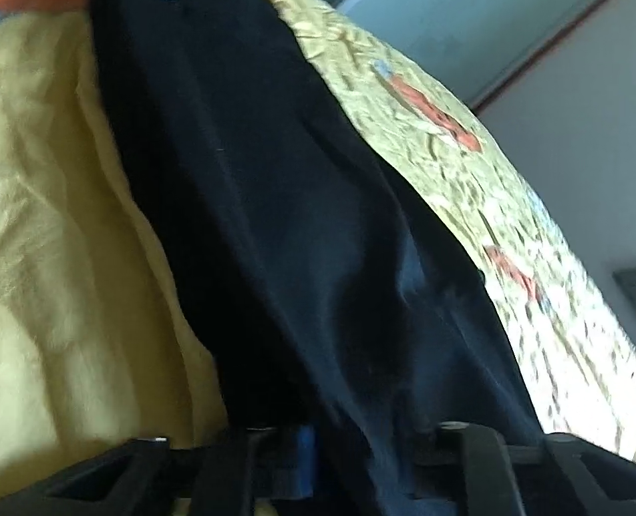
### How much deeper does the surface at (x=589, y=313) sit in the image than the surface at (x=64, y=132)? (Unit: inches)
16.7 inches

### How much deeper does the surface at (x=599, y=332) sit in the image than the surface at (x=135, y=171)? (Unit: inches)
16.1 inches

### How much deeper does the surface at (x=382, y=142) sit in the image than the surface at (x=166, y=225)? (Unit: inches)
10.1 inches

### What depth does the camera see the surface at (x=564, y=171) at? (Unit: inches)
58.5 inches

